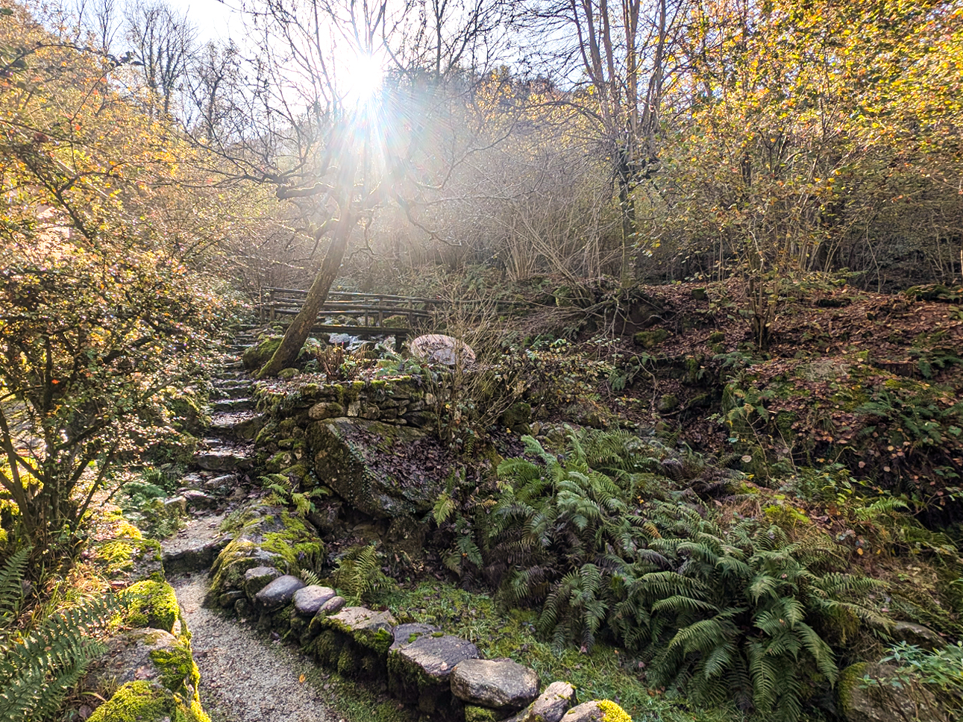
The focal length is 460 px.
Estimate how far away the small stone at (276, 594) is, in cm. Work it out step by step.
Opposite edges: (258, 607), (297, 577)
Real size ≈ 39.1 cm
Size in pixels = √((297 - 258)² + (607 - 577)²) = 49 px
Distance = focal length × real size / size in pixels = 460 × 39.1 / 49 = 367.1 cm
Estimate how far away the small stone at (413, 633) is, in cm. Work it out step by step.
Opposite edges: (390, 646), (440, 629)
Real size ≈ 39.0 cm
Size in pixels = √((440 - 390)² + (646 - 629)²) = 53 px
Distance = focal length × real size / size in pixels = 460 × 39.0 / 53 = 338.5 cm
